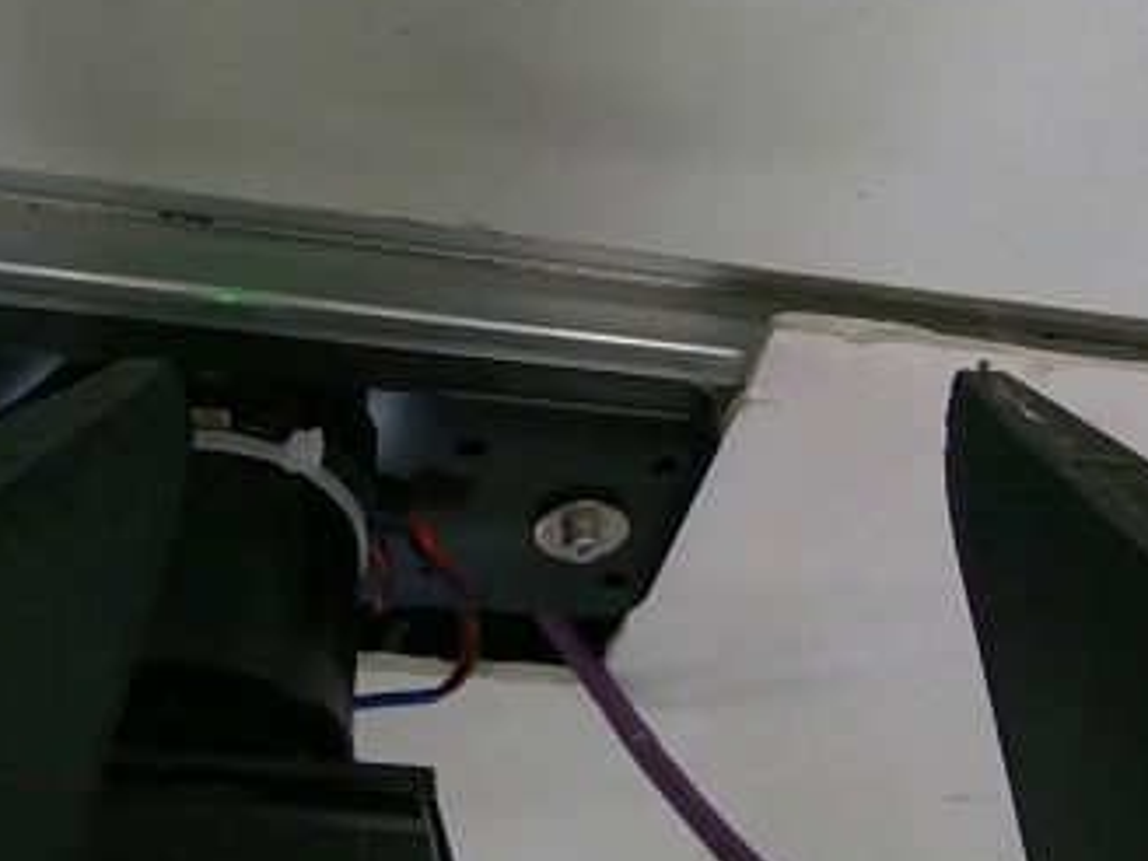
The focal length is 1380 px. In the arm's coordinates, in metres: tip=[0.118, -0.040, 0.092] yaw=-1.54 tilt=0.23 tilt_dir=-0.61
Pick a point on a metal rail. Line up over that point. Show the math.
Metal rail: at (211, 267)
Going straight down, the gripper lands at: (501, 4)
Gap right in the image ≈ -0.055 m
Gap up in the image ≈ -0.050 m
Image right, in the arm's axes = (cos(yaw), sin(yaw)) = (cos(-1.54), sin(-1.54)) = (0.031, -1.000)
Image up, in the arm's axes = (-sin(yaw), cos(yaw)) = (1.000, 0.031)
Move = gap right × image right + gap up × image up = -0.055 × (0.031, -1.000) + (-0.050) × (1.000, 0.031) = (-0.052, 0.053) m
New position = tip + move = (0.118, -0.040) + (-0.052, 0.053) = (0.066, 0.013) m
Distance to move = √((-0.052)² + 0.053²) = 0.074 m
Already lined up (within 0.02 m)? 0.074 ≥ 0.02, so no
